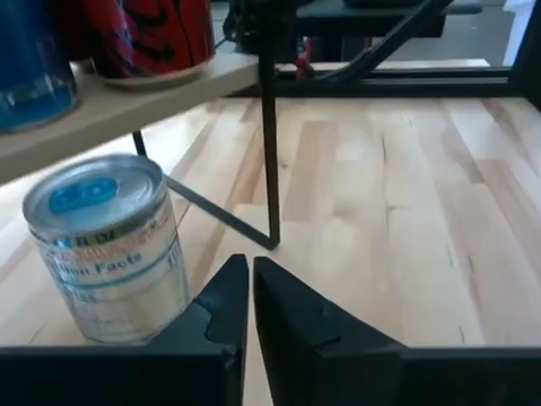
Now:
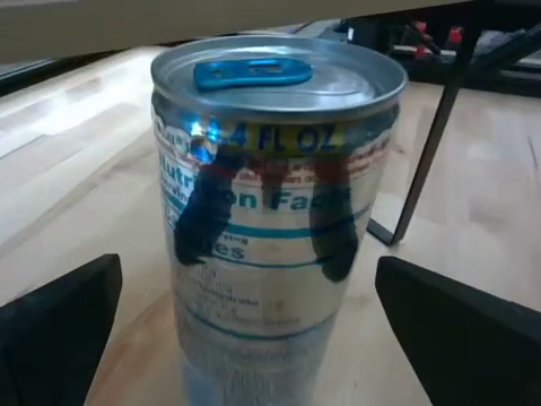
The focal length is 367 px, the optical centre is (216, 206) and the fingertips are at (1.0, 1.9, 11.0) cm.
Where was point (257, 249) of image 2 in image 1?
[99, 293]
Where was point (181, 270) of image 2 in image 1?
[71, 312]
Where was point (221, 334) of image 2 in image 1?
[105, 344]
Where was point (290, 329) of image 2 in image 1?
[144, 332]
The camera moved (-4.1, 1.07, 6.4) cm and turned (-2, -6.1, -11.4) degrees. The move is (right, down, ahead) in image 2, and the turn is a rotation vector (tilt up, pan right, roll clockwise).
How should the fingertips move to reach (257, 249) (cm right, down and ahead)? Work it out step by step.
Same point in image 1: (99, 293)
Lens distortion: small
Corrected for the turn = (99, 293) rotated by (2, 6.1, 11.4) degrees = (128, 257)
Shift in x = 128 - 257 = -129 px
Pixels from centre = 128 - 216 = -88 px
Depth = (focal length × move right - pixels from centre × move ahead) / shift = (367 × (-4.1) - (-88) × 6.4) / (-129) = (-1504.7 - (-563.2)) / (-129) = -941.5 / (-129) = 7.3 cm
Right of the camera = (x - centre x) × depth / focal length = (257 - 216) × 7.3 / 367 = 0.8 cm
Down from the camera = (y - centre y) × depth / focal length = (249 - 206) × 7.3 / 367 = 0.9 cm
From the fingertips = (right, down, depth) - fingertips = (0.8, 0.9, 7.3) - (1.0, 1.9, 11.0) = (-0.2, -1.0, -3.7) cm
Between the fingers? no
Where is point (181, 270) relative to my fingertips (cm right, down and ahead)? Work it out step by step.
Same point in image 1: (71, 312)
Lens distortion: small
Corrected for the turn = (71, 312) rotated by (2, 6.1, 11.4) degrees = (99, 269)
Shift in x = 99 - 181 = -82 px
Pixels from centre = 99 - 216 = -117 px
Depth = (focal length × move right - pixels from centre × move ahead) / shift = (367 × (-4.1) - (-117) × 6.4) / (-82) = (-1504.7 - (-748.8)) / (-82) = -755.9 / (-82) = 9.2 cm
Right of the camera = (x - centre x) × depth / focal length = (181 - 216) × 9.2 / 367 = -0.9 cm
Down from the camera = (y - centre y) × depth / focal length = (270 - 206) × 9.2 / 367 = 1.6 cm
From the fingertips = (right, down, depth) - fingertips = (-0.9, 1.6, 9.2) - (1.0, 1.9, 11.0) = (-1.9, -0.3, -1.8) cm
Between the fingers? yes
